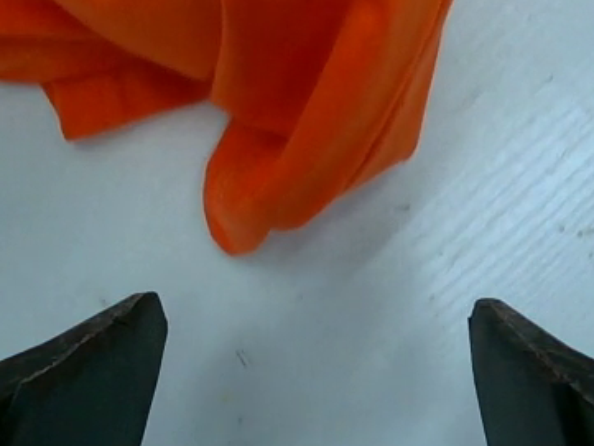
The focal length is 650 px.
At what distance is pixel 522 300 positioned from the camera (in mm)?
195

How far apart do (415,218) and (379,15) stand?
0.292ft

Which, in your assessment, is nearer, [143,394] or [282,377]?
[143,394]

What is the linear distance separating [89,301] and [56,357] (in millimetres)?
95

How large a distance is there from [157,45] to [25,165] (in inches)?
2.80

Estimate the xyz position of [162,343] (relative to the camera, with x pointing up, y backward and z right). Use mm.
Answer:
(-28, -154, -32)

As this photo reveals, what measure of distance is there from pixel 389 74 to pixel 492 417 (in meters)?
0.071

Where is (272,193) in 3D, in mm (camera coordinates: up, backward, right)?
(7, -148, -5)

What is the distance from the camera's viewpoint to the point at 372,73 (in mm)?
121

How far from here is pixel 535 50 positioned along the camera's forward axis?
0.618 feet

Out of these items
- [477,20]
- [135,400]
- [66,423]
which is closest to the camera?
[66,423]

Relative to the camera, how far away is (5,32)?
0.168m

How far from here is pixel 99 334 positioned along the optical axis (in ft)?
0.390

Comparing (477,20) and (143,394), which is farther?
(477,20)

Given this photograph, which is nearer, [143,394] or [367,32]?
[367,32]

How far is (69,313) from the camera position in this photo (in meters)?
0.199

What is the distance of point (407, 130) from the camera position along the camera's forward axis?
151 mm

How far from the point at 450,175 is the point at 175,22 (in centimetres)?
9.4

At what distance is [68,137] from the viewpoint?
0.618ft

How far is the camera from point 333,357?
198 millimetres

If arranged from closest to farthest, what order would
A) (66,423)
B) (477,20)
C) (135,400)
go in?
(66,423) → (135,400) → (477,20)

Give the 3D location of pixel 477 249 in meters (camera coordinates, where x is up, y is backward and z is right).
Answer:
(-0.008, -0.194, 0.055)

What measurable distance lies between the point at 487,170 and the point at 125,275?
0.113 metres
